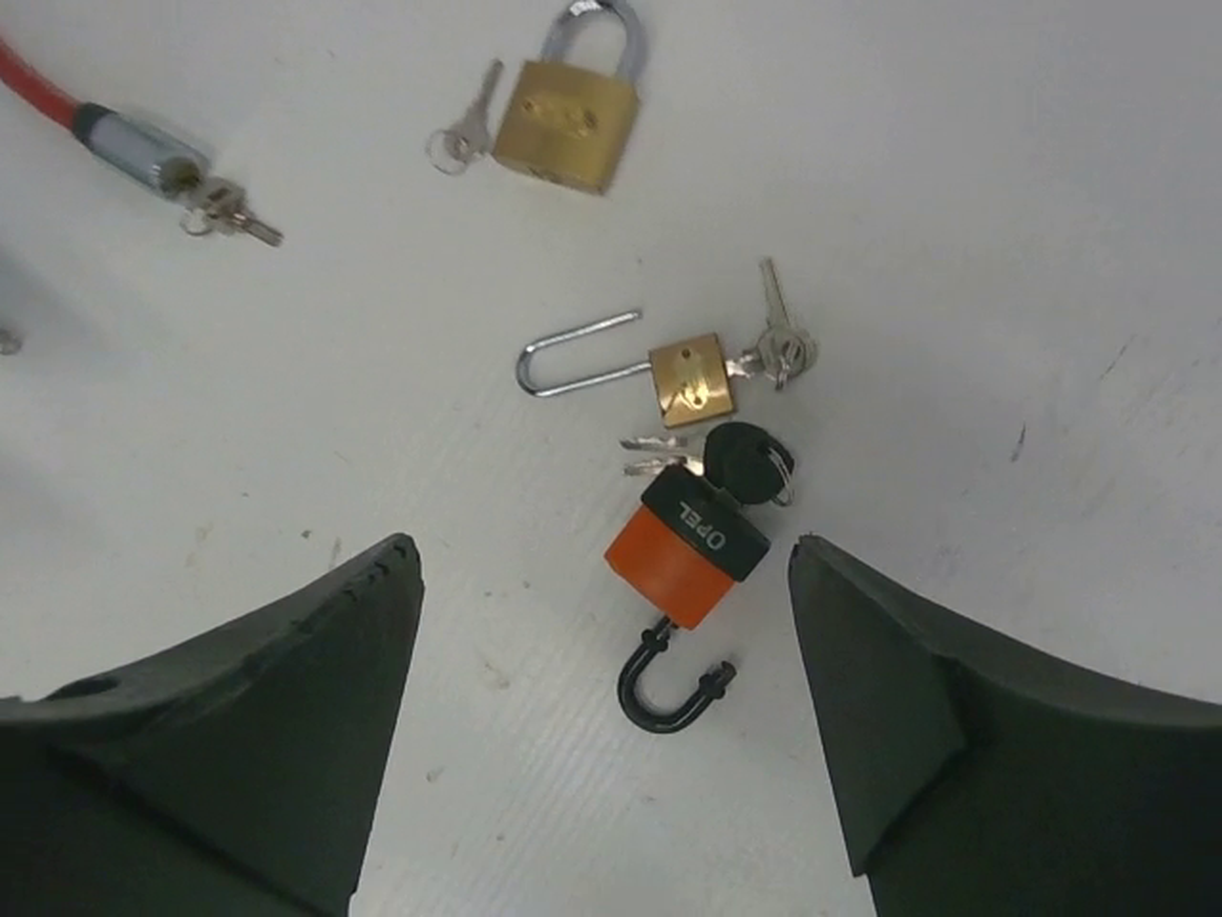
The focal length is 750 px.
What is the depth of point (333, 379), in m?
0.31
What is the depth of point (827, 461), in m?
0.27
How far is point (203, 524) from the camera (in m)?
0.33
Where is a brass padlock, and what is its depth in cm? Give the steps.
Location: (569, 115)
Endpoints: (524, 69), (636, 108)
Apparent span = √((636 - 524)² + (108 - 69)²) = 119 px
True span ≈ 4.7 cm
Depth = focal length · true span / apparent span = 750 · 4.7 / 119 = 29.6 cm
